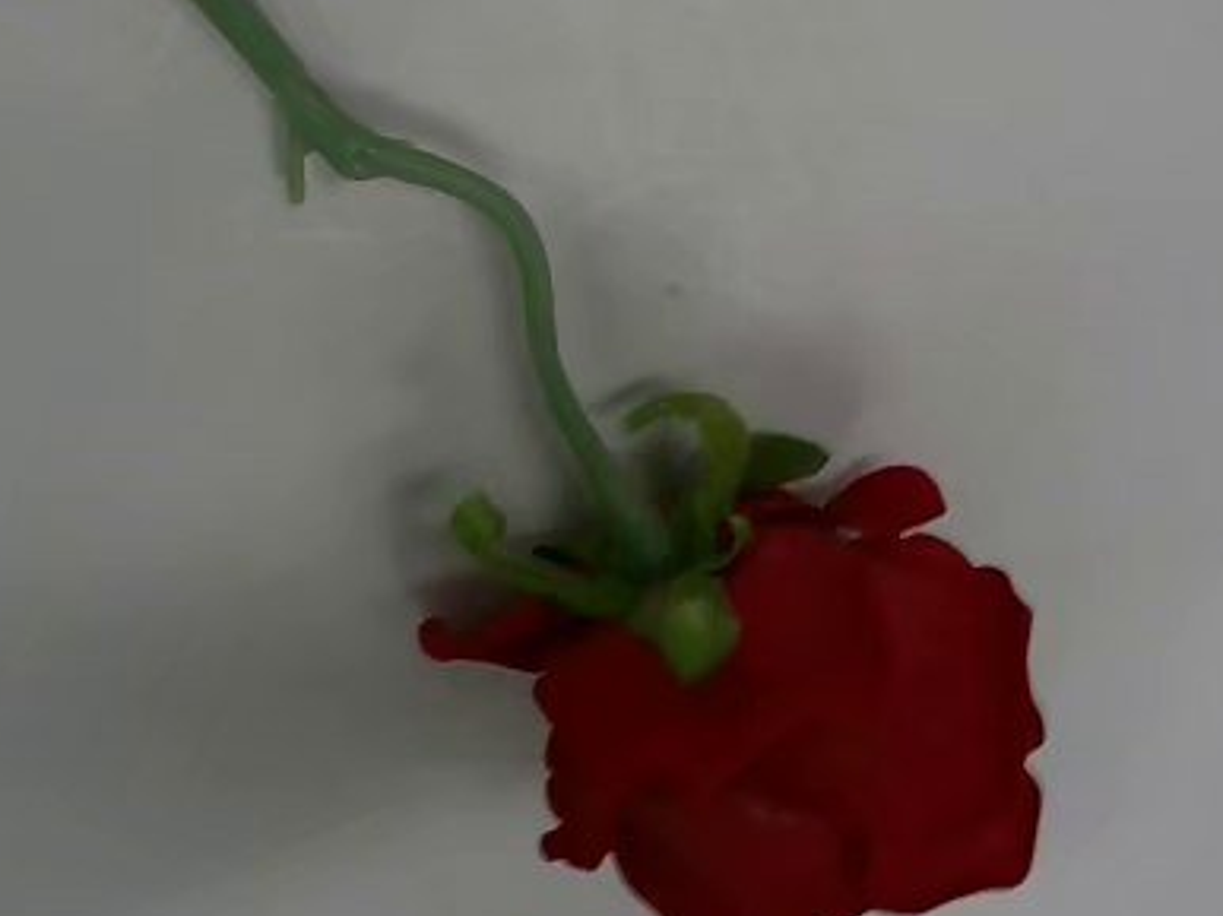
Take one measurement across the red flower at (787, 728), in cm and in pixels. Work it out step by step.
Actual span ≈ 7.6 cm
Edge pixels: (555, 814), (1028, 640)
Span in pixels = √((1028 - 555)² + (814 - 640)²) = 504 px
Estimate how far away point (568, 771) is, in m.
0.177
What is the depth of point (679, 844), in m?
0.180
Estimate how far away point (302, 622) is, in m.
0.208
